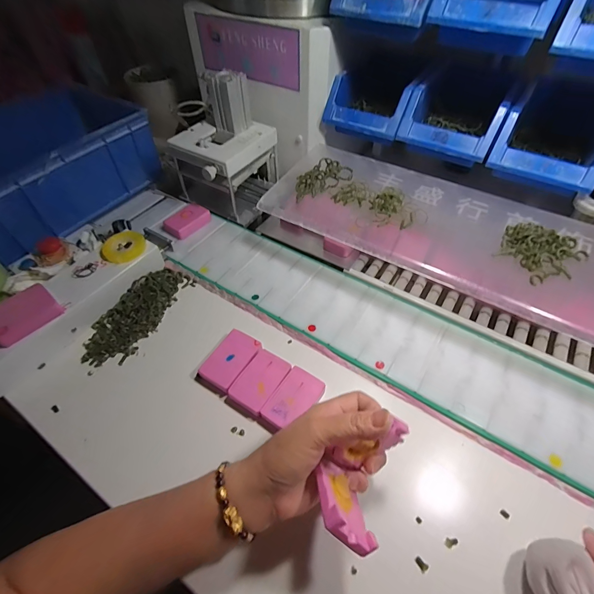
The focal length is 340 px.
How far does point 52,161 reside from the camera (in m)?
0.510

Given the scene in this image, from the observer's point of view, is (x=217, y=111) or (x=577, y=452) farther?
(x=217, y=111)

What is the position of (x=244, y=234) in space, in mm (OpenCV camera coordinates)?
(-86, -104, 557)

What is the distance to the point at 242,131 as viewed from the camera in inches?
21.94

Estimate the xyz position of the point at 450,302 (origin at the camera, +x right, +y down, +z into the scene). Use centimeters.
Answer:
(21.6, 0.7, 47.7)

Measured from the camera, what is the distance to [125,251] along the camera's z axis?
1.596ft

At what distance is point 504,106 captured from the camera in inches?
16.92

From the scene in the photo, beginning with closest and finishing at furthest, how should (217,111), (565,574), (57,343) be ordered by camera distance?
(565,574) → (57,343) → (217,111)

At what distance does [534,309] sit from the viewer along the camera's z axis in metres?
0.344

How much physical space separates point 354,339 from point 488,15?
38.1 cm

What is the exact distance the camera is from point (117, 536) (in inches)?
10.43

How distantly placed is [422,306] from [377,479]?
9.09 inches

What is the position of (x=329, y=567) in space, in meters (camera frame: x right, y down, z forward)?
(0.029, 0.235, 0.294)

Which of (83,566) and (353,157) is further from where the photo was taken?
(353,157)

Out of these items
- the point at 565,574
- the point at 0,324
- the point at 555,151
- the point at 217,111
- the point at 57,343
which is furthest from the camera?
the point at 217,111

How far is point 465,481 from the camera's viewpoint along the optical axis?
0.334 metres

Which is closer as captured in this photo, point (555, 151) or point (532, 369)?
point (532, 369)

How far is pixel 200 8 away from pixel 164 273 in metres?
0.430

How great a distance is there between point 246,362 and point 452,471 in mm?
244

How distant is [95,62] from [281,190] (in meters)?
0.924

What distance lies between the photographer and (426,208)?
439 mm

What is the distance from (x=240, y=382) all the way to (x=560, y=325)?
1.103 feet

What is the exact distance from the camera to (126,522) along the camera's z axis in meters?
0.271
